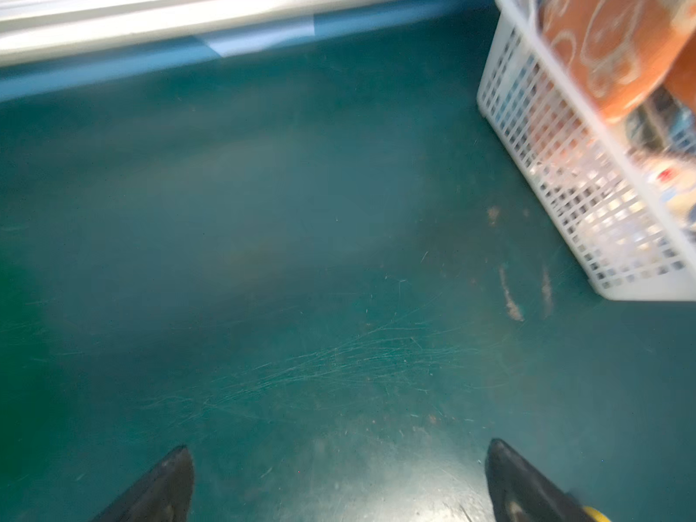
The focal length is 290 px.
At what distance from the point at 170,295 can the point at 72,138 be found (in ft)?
0.581

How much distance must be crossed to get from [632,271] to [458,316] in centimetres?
15.6

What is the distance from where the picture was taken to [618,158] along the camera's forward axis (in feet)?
0.794

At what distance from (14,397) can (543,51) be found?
0.495 meters

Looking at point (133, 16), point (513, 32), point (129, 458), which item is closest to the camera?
point (129, 458)

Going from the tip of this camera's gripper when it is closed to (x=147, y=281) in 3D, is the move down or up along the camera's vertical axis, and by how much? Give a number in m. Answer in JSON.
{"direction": "up", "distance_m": 0.039}

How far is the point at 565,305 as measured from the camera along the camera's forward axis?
310 millimetres

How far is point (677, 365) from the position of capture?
0.311m

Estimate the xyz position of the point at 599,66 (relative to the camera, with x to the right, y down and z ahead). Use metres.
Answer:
(0.219, -0.159, 0.272)

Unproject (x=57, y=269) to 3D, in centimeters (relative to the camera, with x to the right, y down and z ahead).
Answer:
(-24.4, 0.7, 23.5)

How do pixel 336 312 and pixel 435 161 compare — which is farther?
pixel 435 161

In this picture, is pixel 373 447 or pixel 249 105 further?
pixel 249 105

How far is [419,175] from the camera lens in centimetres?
33.0

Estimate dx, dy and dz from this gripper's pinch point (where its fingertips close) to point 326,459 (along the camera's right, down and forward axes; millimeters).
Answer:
(-14, 93, 135)

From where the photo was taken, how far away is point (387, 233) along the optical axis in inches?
11.82

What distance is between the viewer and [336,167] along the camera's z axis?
0.315m

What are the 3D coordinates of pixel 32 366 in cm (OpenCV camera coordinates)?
(-24.2, 7.5, 21.1)

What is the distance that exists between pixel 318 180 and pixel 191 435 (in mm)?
240

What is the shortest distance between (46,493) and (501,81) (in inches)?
20.20

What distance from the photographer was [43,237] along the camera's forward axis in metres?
0.241

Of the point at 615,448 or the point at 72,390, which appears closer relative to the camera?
the point at 72,390

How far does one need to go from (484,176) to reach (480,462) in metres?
0.272

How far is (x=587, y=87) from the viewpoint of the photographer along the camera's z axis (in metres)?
0.280

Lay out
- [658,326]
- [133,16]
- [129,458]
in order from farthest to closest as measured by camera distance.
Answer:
[658,326] > [133,16] > [129,458]

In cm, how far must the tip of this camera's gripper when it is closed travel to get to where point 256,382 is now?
16.5

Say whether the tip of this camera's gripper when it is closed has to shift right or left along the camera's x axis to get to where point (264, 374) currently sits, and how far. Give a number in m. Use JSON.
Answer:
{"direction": "left", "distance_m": 0.066}

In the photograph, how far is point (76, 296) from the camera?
0.759ft
